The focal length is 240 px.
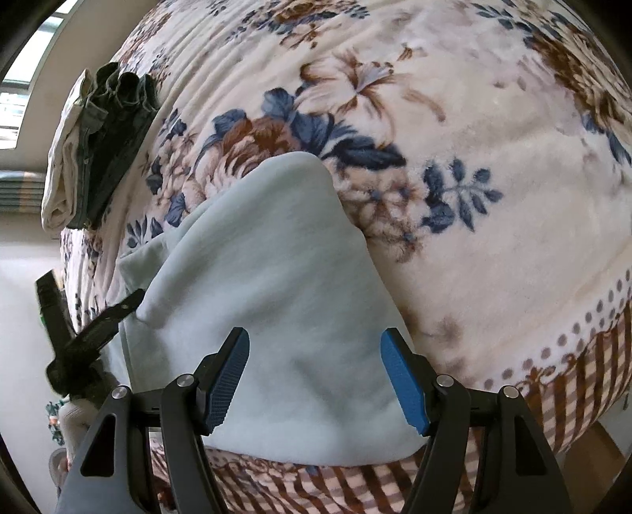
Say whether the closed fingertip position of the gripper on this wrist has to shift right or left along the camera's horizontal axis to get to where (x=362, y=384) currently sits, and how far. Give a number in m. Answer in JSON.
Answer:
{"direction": "right", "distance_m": 0.028}

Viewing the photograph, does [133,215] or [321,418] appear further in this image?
[133,215]

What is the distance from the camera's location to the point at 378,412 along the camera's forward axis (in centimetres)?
13.0

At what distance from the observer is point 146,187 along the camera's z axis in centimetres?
23.7

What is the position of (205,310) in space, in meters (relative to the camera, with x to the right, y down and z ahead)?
(-0.080, 0.032, 0.164)

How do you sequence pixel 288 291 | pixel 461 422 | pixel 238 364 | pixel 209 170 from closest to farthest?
pixel 461 422 < pixel 238 364 < pixel 288 291 < pixel 209 170

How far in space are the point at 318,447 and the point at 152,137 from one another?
383 millimetres

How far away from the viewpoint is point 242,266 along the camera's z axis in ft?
0.48

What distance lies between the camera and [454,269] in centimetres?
13.3

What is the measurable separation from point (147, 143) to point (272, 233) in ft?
0.89

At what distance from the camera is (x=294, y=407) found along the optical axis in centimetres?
14.7

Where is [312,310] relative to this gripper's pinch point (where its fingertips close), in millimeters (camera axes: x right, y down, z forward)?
(-2, -12, 6)

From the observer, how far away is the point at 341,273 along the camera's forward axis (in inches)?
5.09

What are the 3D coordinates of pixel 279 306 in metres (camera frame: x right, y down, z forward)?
(-0.021, 0.023, 0.140)

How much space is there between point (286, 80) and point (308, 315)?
192 mm

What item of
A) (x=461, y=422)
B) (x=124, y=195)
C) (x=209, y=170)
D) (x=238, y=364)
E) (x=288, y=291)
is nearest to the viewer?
(x=461, y=422)

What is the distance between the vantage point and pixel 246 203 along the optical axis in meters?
0.13

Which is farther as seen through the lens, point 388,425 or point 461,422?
point 388,425

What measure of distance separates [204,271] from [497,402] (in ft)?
0.59

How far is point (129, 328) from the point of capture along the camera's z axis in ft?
0.64

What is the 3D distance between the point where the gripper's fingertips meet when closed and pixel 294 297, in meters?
0.02

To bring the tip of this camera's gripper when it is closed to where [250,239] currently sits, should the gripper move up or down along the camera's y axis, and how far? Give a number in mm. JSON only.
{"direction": "up", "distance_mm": 53}

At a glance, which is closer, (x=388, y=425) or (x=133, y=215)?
(x=388, y=425)

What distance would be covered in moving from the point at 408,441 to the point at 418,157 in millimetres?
186

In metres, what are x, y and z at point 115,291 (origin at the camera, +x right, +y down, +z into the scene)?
(-0.303, 0.037, 0.276)

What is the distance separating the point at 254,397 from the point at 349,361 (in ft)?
0.27

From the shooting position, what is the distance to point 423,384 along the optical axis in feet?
0.24
